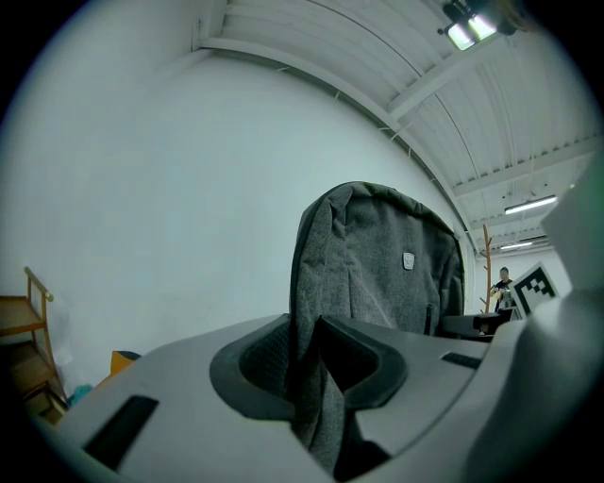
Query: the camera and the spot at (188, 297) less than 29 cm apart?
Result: No.
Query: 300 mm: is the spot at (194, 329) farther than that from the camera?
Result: Yes.
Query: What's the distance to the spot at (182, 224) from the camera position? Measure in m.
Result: 0.447 m.
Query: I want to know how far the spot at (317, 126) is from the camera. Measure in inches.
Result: 32.7 in.
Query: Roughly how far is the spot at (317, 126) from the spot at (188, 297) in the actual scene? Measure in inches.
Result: 47.3 in.
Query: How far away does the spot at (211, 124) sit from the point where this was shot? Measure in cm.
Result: 54.3 cm.
